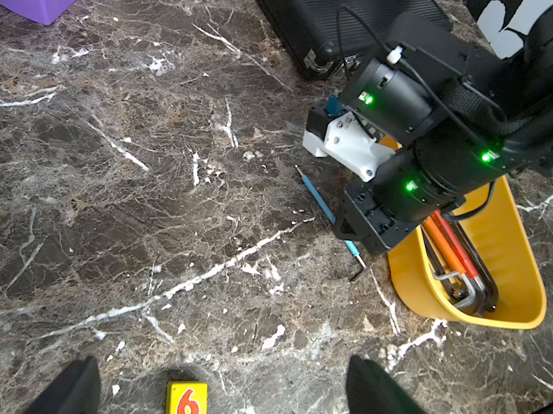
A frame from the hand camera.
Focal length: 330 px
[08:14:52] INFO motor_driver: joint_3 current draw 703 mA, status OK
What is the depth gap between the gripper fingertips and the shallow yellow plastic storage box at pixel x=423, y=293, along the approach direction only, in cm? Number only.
19.6
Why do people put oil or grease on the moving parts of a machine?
It reduces friction, so the parts move smoothly and wear out more slowly.
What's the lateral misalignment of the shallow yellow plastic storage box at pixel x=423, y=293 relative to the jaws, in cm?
right by 20.0
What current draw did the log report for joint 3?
703 mA
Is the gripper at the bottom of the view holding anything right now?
No, it isn't holding or touching anything.
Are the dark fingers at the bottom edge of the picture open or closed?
Open, spread wide apart
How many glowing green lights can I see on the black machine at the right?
There are three glowing green lights on it.
